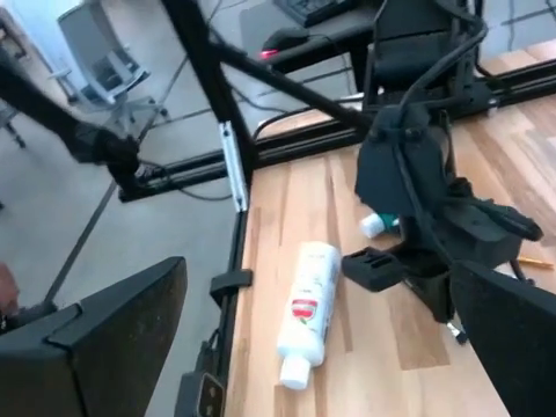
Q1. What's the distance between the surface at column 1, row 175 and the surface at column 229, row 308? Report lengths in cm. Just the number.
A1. 398.4

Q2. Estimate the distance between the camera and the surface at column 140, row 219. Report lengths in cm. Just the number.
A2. 229.7

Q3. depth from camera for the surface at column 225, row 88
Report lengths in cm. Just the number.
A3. 60.1

